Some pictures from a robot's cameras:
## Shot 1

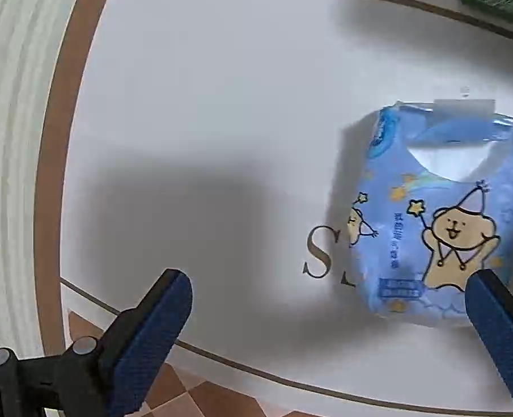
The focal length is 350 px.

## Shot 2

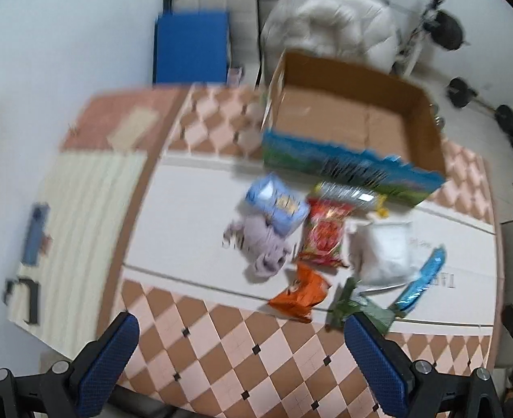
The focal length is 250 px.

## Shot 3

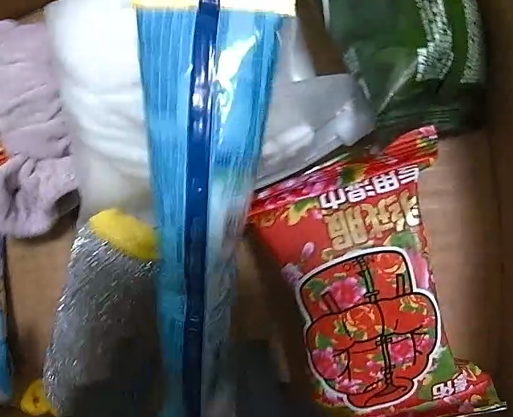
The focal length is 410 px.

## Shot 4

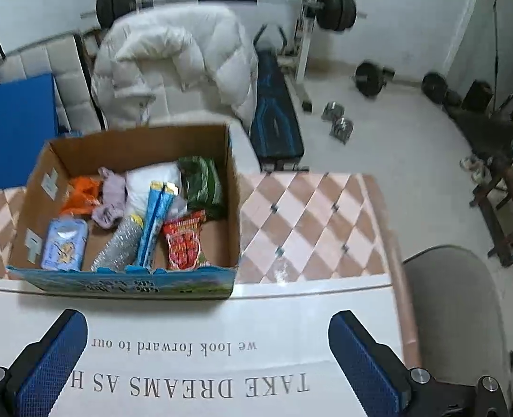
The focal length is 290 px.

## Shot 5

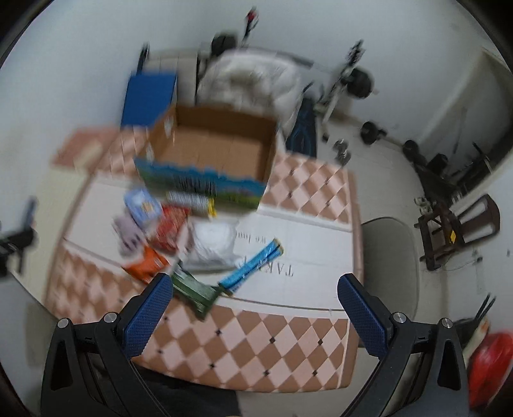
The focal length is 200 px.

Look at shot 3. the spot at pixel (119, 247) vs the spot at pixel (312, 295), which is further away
spot at pixel (312, 295)
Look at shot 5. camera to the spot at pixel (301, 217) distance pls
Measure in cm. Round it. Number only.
51
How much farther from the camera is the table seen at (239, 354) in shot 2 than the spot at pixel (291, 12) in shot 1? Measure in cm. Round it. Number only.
14
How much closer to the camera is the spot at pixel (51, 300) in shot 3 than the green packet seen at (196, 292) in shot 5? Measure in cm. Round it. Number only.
19
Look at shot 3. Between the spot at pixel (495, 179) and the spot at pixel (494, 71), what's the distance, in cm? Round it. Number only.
4
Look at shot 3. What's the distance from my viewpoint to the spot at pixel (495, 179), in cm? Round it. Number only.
14
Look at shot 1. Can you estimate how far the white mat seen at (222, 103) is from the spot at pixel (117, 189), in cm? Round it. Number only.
9
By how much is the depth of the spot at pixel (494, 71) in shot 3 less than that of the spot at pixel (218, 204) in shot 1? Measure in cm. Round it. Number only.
7
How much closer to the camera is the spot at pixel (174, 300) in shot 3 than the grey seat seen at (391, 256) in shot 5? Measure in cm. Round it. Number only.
37
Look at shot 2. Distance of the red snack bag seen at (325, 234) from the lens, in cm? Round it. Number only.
37
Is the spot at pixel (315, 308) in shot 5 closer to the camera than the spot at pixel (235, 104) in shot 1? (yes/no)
no
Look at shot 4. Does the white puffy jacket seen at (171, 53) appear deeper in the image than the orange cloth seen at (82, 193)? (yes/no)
yes
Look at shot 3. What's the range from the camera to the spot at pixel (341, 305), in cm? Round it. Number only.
14
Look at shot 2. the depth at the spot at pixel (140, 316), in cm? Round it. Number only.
34
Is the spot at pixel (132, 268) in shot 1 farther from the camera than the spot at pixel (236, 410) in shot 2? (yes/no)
no
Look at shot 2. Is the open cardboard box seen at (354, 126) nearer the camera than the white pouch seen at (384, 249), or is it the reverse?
white pouch
